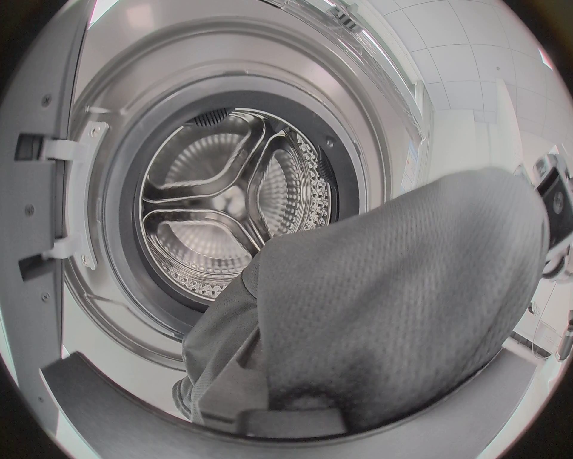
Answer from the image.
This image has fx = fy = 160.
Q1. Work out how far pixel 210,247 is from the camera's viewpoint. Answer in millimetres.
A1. 408 mm

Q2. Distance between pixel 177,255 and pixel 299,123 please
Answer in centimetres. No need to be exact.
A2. 41 cm

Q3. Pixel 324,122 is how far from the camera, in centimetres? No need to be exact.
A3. 15 cm

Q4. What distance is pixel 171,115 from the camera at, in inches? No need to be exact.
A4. 3 in

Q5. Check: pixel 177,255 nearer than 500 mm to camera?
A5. Yes

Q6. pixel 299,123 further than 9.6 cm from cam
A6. Yes

